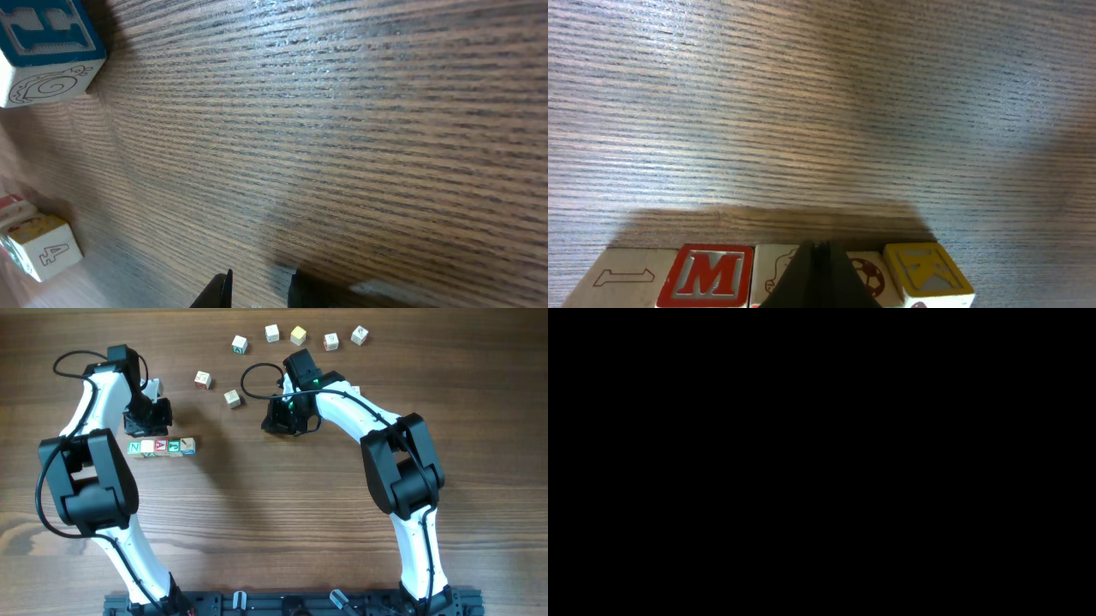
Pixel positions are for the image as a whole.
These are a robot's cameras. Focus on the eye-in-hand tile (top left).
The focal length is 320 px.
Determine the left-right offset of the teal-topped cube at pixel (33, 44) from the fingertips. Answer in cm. 6.8 centimetres to the left.
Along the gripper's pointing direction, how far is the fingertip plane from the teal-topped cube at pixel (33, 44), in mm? 28 millimetres.
